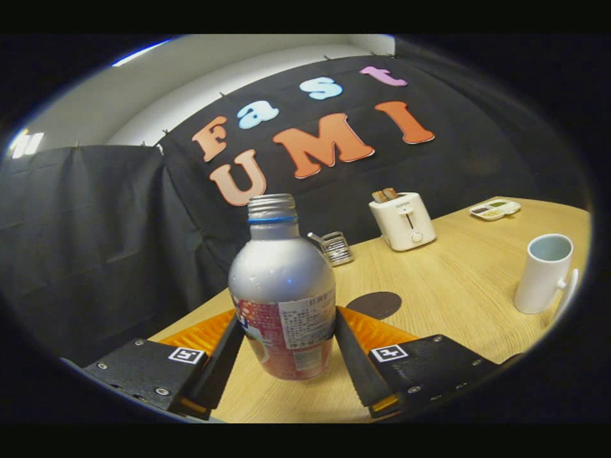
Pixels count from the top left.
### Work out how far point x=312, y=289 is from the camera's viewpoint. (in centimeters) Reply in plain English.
Point x=312, y=289 sits about 9.6 cm away.

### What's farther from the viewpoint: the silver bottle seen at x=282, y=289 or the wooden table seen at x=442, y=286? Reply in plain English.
The wooden table is the more distant one.

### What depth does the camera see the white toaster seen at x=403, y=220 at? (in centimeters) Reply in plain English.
Looks like 39.8 cm.

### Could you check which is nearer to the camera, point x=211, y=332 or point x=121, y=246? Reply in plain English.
Point x=211, y=332 is closer to the camera.

